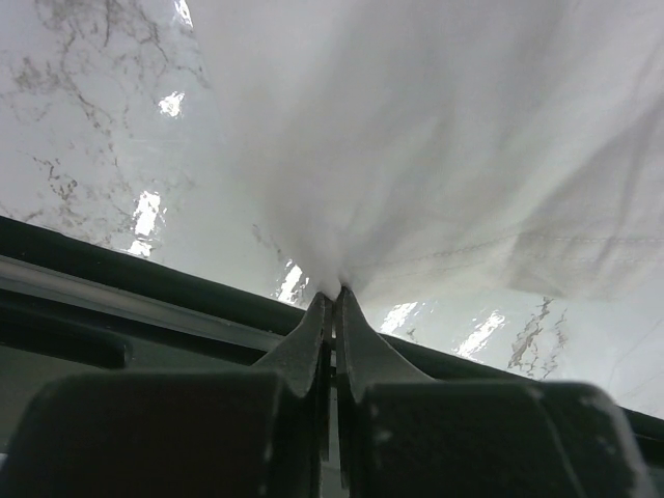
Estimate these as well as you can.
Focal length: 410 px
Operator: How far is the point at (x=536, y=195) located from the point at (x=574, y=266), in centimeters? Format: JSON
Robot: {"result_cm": 3.5}
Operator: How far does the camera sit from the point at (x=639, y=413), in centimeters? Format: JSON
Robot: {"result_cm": 21.4}
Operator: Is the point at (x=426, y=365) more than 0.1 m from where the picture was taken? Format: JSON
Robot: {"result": true}
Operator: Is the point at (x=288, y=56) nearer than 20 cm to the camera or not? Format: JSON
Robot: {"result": true}
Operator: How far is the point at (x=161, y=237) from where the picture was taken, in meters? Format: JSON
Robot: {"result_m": 0.131}
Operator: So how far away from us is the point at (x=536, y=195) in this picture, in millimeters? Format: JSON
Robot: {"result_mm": 124}
